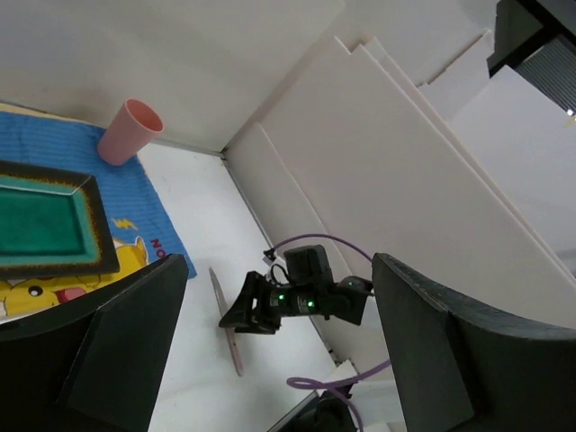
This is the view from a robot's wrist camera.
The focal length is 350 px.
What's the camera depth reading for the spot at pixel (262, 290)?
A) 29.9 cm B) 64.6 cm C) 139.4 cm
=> B
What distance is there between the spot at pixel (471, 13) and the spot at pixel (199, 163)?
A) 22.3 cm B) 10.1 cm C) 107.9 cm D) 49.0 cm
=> C
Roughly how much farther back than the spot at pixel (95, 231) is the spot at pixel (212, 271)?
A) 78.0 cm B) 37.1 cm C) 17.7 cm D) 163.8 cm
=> C
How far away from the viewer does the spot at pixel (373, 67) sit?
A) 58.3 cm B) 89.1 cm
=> B
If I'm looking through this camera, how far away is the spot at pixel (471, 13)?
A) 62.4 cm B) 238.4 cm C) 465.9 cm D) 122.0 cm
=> D
